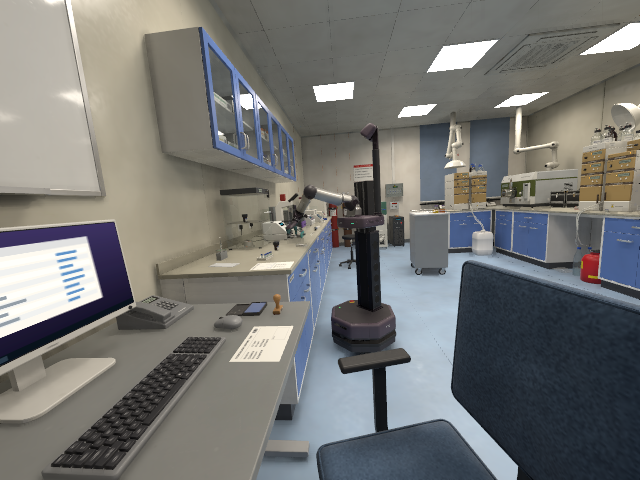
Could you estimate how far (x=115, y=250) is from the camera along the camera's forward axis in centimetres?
86.2

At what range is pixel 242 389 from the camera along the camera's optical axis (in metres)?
0.619

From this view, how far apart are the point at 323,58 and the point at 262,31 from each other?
82.0 cm

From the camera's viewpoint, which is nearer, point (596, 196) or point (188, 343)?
point (188, 343)

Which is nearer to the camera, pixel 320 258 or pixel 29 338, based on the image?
pixel 29 338

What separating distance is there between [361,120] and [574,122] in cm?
397.7

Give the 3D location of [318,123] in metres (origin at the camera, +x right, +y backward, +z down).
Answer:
(-0.032, -5.511, -2.515)

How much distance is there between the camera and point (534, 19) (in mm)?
2596

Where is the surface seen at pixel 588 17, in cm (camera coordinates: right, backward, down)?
(275.7, -262.1, -228.5)

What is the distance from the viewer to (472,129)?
6.075m

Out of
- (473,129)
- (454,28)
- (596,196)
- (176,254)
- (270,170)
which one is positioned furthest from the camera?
(473,129)

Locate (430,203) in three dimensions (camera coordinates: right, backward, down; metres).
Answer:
(2.763, -6.382, -0.913)

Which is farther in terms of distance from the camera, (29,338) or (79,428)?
(29,338)

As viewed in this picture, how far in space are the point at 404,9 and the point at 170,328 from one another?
3.108 m

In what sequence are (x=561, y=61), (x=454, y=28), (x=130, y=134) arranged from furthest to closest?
(x=561, y=61) > (x=454, y=28) > (x=130, y=134)

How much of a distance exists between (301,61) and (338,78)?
69.1 cm

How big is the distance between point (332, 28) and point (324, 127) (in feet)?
10.955

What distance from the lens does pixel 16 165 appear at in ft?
2.544

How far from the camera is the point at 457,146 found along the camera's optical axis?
5091 mm

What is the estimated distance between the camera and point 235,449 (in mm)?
466

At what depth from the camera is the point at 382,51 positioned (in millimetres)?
2980

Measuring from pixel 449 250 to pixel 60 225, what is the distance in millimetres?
5499

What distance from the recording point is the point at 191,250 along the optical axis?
5.416 ft
